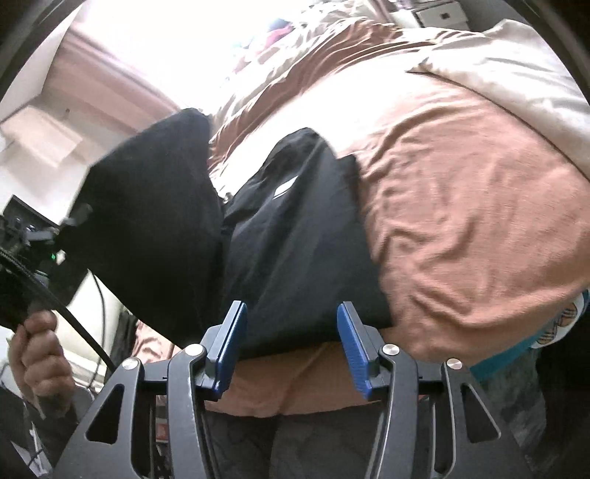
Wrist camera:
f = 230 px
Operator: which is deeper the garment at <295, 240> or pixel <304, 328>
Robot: The garment at <295, 240>
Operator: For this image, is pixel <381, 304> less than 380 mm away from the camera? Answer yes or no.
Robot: Yes
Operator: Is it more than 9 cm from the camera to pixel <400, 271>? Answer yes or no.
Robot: Yes
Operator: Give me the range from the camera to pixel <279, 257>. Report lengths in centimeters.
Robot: 22.9 cm
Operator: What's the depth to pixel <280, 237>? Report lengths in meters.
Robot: 0.238 m
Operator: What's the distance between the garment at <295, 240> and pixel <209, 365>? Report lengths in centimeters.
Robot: 17.3 cm
